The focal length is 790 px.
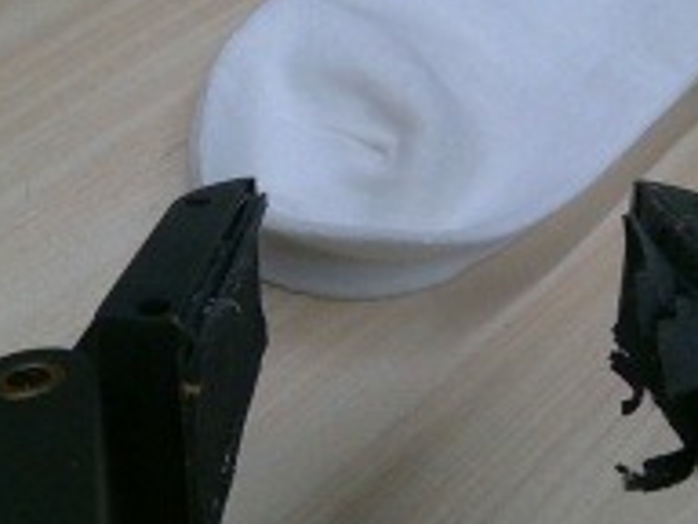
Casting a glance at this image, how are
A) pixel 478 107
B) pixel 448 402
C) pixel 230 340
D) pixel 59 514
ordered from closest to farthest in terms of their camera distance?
pixel 59 514 → pixel 230 340 → pixel 448 402 → pixel 478 107

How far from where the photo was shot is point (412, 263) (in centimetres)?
15.7

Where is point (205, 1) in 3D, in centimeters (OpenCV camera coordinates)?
(-3.5, -6.3, 18.8)

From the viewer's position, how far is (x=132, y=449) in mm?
76

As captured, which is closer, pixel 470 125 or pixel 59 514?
pixel 59 514

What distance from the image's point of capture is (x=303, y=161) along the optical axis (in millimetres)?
154

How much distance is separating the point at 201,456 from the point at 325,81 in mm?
102

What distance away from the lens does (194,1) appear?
18.8cm

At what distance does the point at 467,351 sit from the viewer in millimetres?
153

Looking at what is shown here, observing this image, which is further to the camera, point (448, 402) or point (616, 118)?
point (616, 118)

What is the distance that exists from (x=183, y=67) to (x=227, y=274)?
10.5cm

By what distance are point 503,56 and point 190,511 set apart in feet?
0.436

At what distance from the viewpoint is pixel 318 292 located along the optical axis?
15.5cm

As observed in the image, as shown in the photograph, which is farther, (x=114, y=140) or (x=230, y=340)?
(x=114, y=140)

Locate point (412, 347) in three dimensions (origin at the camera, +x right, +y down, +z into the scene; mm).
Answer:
(12, 16, 152)

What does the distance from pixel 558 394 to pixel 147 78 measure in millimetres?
110

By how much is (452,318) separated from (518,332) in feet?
0.043

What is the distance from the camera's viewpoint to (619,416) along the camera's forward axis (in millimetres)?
150

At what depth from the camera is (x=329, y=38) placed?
6.52 inches

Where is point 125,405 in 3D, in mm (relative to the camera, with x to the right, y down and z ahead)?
(-21, 13, 75)

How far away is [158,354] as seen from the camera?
0.240 ft

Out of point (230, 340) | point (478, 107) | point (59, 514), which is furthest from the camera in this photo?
point (478, 107)

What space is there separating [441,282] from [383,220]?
1.8 cm
